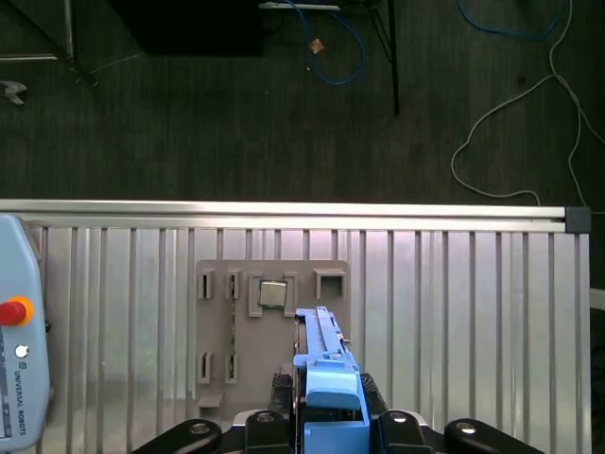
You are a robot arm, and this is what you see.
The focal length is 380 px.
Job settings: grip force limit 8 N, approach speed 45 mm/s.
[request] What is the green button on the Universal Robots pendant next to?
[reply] The button is red, not green; it's near the pendant's right edge.
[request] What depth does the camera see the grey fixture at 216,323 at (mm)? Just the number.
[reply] 503
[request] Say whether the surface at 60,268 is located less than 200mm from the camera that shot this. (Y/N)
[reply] N.
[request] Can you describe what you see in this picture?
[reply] A blue and black gripper reaches over a grey fixture on a ribbed metal table, with a light blue Universal Robots pendant at the left and cables on the dark floor beyond.
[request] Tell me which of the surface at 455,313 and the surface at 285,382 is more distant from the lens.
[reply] surface at 455,313
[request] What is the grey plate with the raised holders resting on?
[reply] The ribbed metal table
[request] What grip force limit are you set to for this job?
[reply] My grip force limit is set to 8 N.
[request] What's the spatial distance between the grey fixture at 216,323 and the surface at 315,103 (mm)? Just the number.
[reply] 1053
